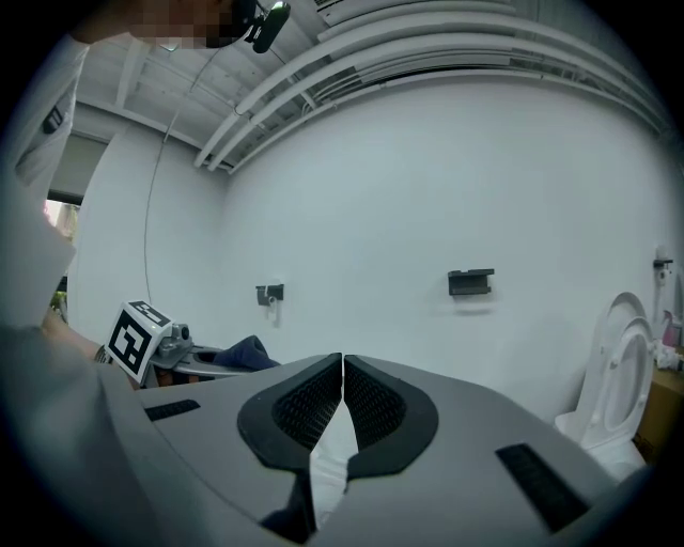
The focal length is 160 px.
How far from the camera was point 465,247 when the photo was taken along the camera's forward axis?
0.60 meters

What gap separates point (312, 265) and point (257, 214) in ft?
2.61

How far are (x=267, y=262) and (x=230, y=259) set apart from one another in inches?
24.23

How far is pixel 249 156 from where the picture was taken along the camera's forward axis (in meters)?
1.32

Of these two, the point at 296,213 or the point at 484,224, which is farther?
the point at 296,213

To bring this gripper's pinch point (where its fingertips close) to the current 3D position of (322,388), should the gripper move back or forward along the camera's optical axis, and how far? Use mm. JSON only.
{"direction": "back", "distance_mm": 26}

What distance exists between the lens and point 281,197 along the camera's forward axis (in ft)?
3.65

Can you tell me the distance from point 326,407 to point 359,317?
0.72 meters

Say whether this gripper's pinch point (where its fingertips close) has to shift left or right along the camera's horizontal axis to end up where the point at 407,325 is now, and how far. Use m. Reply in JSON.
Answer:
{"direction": "right", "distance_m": 0.287}

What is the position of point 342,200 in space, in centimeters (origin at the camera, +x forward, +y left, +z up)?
(87.5, 1.5, 43.9)

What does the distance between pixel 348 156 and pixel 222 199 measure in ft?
5.49

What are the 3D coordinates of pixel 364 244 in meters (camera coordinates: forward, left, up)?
(0.798, -0.100, 0.164)

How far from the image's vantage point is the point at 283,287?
1.02 m

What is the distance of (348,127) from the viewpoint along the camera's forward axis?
90.4cm

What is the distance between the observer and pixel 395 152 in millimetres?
755

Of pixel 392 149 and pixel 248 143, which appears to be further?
pixel 248 143

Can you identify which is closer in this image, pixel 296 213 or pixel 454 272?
pixel 454 272

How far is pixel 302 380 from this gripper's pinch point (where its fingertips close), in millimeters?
39

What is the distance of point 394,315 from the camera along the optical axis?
70.9cm

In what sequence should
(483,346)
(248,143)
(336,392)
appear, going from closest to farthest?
1. (336,392)
2. (483,346)
3. (248,143)

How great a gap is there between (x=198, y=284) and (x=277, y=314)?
1.07 metres

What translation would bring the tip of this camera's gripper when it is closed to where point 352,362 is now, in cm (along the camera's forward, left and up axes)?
(-1.1, -1.1, -0.2)

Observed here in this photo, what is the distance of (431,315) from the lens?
2.100 ft

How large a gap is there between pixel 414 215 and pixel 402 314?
46.6 centimetres

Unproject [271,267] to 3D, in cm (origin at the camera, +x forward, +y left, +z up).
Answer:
(108.7, 51.8, 6.5)

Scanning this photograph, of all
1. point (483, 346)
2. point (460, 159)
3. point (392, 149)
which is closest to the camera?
point (483, 346)

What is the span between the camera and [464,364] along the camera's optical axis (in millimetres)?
553
